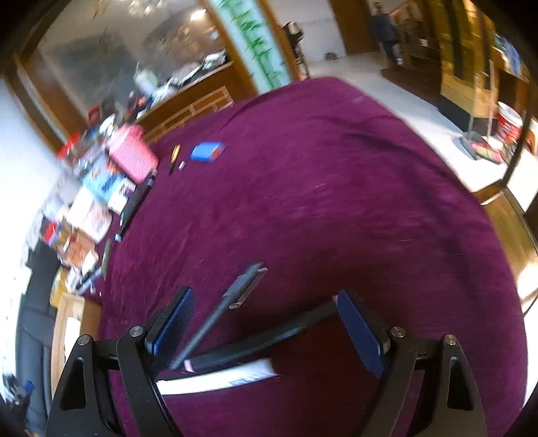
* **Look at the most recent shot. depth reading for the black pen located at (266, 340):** 14.1 centimetres
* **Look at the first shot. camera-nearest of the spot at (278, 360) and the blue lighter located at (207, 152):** the spot at (278, 360)
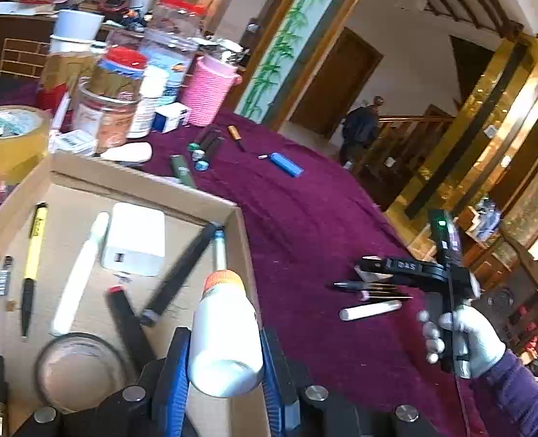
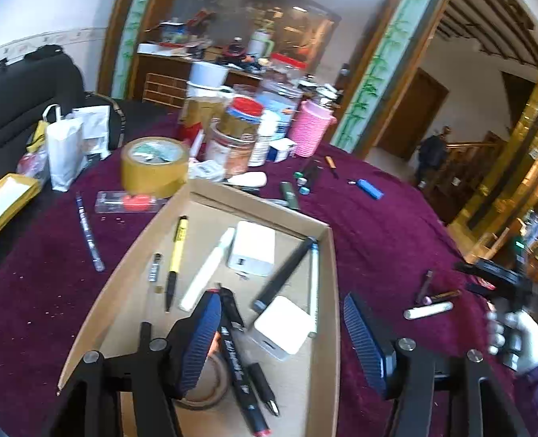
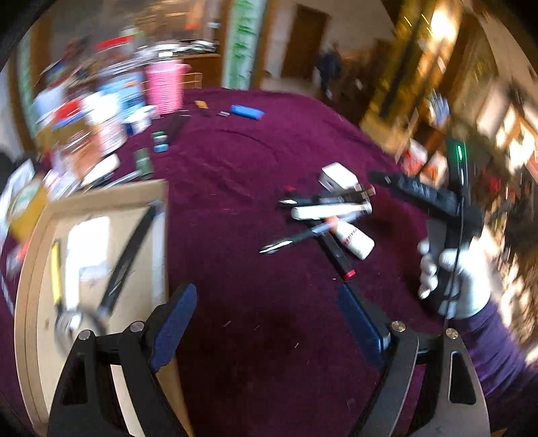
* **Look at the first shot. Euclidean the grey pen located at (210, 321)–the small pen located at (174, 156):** 40.1 centimetres
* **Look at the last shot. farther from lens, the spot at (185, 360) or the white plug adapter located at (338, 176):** the white plug adapter located at (338, 176)
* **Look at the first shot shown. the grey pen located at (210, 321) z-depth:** 17.6 centimetres
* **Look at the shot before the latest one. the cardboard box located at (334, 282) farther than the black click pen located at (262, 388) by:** 9.2 centimetres
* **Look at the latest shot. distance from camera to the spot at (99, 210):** 20.6 centimetres
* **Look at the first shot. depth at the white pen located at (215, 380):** 13.4 centimetres
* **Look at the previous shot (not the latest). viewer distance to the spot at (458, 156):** 278.2 centimetres
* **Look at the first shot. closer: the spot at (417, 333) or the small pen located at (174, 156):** the spot at (417, 333)
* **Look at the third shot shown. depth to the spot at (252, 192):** 39.8 centimetres
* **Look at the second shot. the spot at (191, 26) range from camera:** 43.5 centimetres
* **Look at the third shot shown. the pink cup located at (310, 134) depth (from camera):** 58.2 centimetres
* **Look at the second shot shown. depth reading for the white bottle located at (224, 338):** 9.7 centimetres
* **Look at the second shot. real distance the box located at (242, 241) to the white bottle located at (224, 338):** 18.2 centimetres
